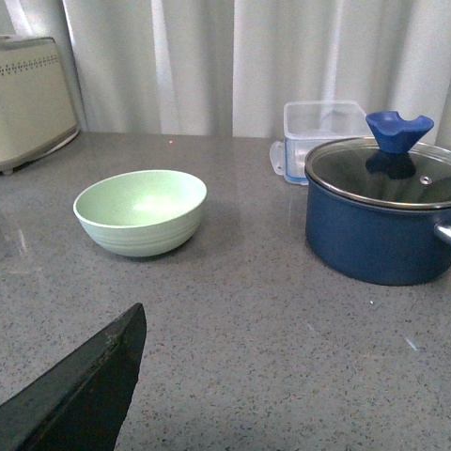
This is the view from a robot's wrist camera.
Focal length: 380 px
> Check whether the green bowl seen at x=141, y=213 sits less than 20 centimeters away from the jaw tips. (Y/N)
N.
